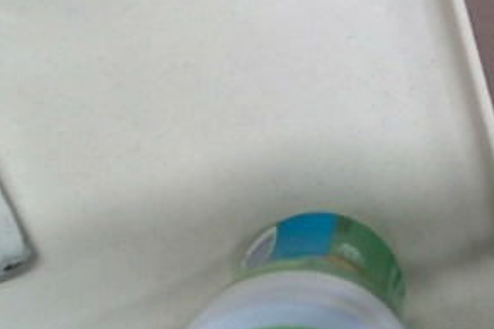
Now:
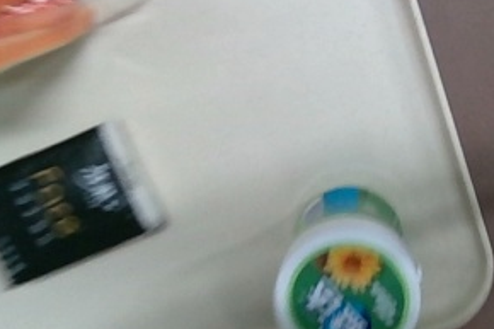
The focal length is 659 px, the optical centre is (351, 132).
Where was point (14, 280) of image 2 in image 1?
out of view
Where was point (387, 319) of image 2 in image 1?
out of view
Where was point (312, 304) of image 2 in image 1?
out of view
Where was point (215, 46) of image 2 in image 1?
out of view
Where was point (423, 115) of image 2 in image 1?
[445, 100]
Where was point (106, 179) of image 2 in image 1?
out of view
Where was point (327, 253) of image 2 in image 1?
out of view
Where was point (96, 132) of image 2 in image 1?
out of view
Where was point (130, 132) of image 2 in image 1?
out of view
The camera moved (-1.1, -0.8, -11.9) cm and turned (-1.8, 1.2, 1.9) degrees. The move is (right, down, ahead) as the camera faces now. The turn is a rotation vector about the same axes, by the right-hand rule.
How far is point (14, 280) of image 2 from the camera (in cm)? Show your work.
Same point in image 1: out of view, so can't triangulate
Depth by eye ≈ 30.0 cm
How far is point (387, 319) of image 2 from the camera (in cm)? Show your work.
Same point in image 1: out of view, so can't triangulate
Depth by eye ≈ 24.6 cm
